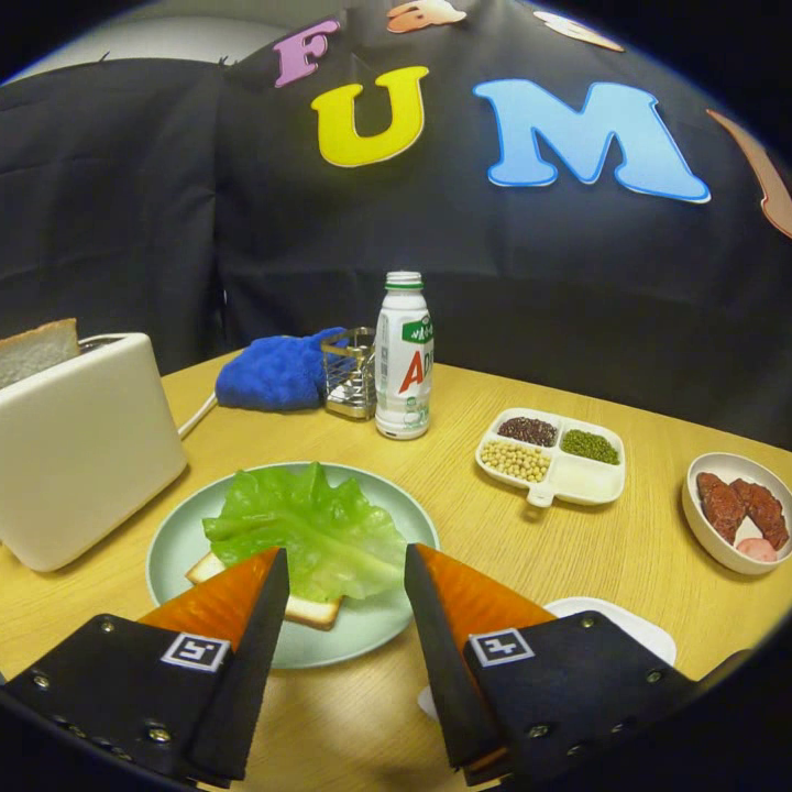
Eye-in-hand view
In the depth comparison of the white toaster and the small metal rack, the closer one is the white toaster.
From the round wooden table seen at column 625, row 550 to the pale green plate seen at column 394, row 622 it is 20.5 cm.
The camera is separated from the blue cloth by 49.1 cm.
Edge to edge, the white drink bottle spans 6.4 cm.
